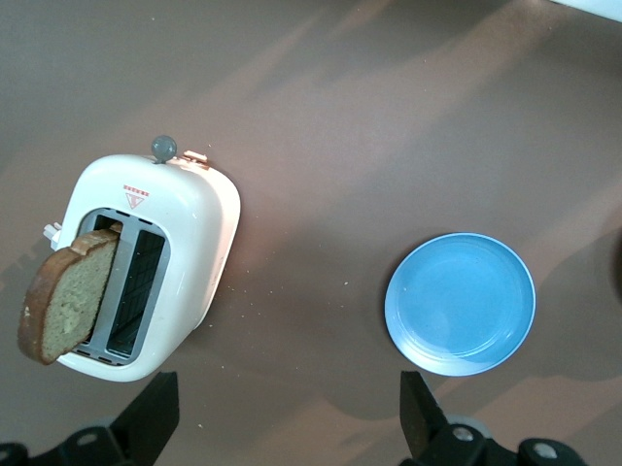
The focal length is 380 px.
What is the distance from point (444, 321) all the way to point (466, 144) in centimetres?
24.3

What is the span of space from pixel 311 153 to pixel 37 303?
33.6cm

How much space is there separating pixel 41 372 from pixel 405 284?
1.784 feet

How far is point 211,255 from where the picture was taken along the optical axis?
1.289 ft

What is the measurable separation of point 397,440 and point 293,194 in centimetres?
39.6

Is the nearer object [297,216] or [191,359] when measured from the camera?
[297,216]

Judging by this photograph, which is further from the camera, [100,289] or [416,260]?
[416,260]

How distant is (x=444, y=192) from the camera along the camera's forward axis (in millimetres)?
501

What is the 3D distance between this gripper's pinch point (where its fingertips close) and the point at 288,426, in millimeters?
452

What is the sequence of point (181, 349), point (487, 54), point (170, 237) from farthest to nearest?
point (181, 349) > point (487, 54) > point (170, 237)

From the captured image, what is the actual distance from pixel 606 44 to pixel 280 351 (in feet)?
1.921

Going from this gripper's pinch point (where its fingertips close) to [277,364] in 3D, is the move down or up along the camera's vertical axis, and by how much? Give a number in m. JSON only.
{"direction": "down", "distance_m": 0.122}

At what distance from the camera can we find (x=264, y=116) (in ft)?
1.601

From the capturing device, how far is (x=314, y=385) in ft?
1.795

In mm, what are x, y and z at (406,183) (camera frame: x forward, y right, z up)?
(500, 123, 71)

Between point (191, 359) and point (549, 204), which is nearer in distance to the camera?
point (549, 204)

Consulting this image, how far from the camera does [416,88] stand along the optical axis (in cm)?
48.1

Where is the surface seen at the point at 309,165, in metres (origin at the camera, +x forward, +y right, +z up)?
(0.498, -0.006, 0.095)

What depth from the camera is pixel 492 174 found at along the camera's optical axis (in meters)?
0.497

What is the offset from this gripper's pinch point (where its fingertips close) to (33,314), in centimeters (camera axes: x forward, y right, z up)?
(11.9, -20.3, 0.4)

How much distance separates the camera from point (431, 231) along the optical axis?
0.510m

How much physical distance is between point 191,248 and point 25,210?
12.77 inches

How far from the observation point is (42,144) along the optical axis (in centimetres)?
49.6

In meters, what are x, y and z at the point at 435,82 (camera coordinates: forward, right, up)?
(0.479, 0.156, 0.199)

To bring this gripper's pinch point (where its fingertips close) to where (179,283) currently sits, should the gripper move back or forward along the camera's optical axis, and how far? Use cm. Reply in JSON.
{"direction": "forward", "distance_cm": 19.2}

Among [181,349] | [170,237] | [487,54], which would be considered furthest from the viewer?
[181,349]

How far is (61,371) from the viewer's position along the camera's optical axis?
1.798 feet
